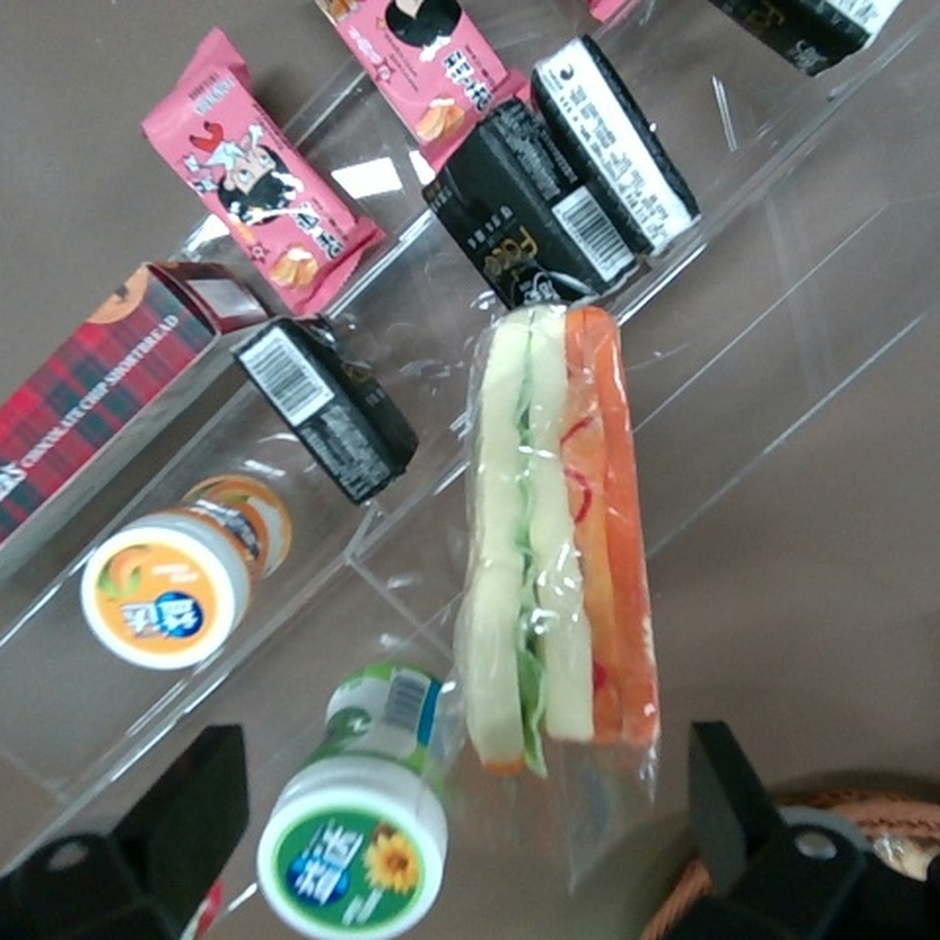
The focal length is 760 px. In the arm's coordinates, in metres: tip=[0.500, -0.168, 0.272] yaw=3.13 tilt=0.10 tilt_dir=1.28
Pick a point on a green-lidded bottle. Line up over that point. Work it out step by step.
Green-lidded bottle: at (359, 843)
Spot straight below the gripper: (488, 643)
Gap right in the image ~ -0.040 m
Gap up in the image ~ -0.066 m
Image right, in the arm's axes = (cos(yaw), sin(yaw)) = (cos(3.13), sin(3.13)) = (-1.000, 0.012)
Image up, in the arm's axes = (-sin(yaw), cos(yaw)) = (-0.012, -1.000)
Move = gap right * image right + gap up * image up = -0.040 * (-1.000, 0.012) + (-0.066) * (-0.012, -1.000) = (0.041, 0.066) m
New position = tip + move = (0.500, -0.168) + (0.041, 0.066) = (0.541, -0.102) m
Distance to move = sqrt(0.041**2 + 0.066**2) = 0.078 m
Lined up before moving (within 0.02 m)? 0.078 >= 0.02, so no
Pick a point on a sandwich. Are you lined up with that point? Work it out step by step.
Sandwich: at (553, 537)
Spot straight below the gripper: (488, 643)
Gap right in the image ~ 0.018 m
Gap up in the image ~ 0.021 m
Image right, in the arm's axes = (cos(yaw), sin(yaw)) = (cos(3.13), sin(3.13)) = (-1.000, 0.012)
Image up, in the arm's axes = (-sin(yaw), cos(yaw)) = (-0.012, -1.000)
Move = gap right * image right + gap up * image up = 0.018 * (-1.000, 0.012) + 0.021 * (-0.012, -1.000) = (-0.018, -0.021) m
New position = tip + move = (0.500, -0.168) + (-0.018, -0.021) = (0.482, -0.189) m
Distance to move = sqrt((-0.018)**2 + (-0.021)**2) = 0.028 m
Lined up (within 0.02 m)? 0.028 >= 0.02, so no
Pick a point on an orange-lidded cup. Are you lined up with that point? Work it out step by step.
Orange-lidded cup: at (165, 588)
Spot straight below the gripper: (488, 643)
Gap right in the image ~ -0.119 m
Gap up in the image ~ -0.010 m (measured in the arm's xy plane; from this camera angle, the point appears above the landing spot)
Image right, in the arm's axes = (cos(yaw), sin(yaw)) = (cos(3.13), sin(3.13)) = (-1.000, 0.012)
Image up, in the arm's axes = (-sin(yaw), cos(yaw)) = (-0.012, -1.000)
Move = gap right * image right + gap up * image up = -0.119 * (-1.000, 0.012) + (-0.010) * (-0.012, -1.000) = (0.119, 0.009) m
New position = tip + move = (0.500, -0.168) + (0.119, 0.009) = (0.619, -0.159) m
Distance to move = sqrt(0.119**2 + 0.009**2) = 0.119 m
Lined up (within 0.02 m)? 0.119 >= 0.02, so no
